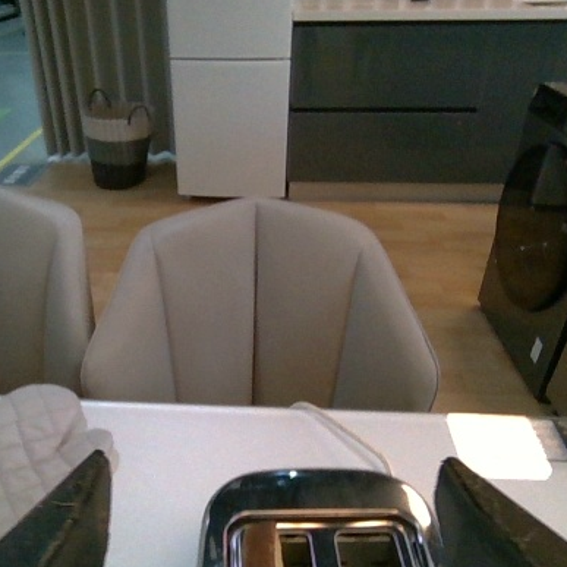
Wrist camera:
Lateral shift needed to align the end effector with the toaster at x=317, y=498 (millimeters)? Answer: 49 mm right
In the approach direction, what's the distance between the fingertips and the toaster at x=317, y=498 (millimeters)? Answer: 203 mm
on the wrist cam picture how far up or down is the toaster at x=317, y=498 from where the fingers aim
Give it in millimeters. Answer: 209 mm down
